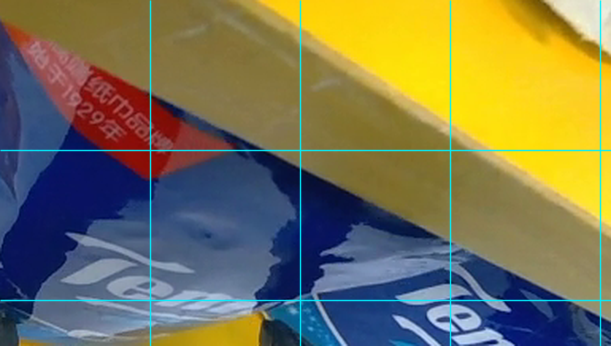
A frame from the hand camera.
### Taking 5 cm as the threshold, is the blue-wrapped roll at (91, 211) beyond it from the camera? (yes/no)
yes

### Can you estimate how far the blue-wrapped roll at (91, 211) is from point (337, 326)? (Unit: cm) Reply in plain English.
Roughly 11.7 cm.

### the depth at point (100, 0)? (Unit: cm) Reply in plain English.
About 4.2 cm.

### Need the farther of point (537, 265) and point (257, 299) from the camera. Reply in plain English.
Point (257, 299) is the farther one.

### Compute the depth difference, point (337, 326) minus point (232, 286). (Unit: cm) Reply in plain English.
8.7 cm farther.

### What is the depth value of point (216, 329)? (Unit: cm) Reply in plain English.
The depth is 19.8 cm.

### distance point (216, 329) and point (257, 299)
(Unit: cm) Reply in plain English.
It's about 9.2 cm.

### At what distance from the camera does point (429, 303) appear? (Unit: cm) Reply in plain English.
Close to 17.6 cm.

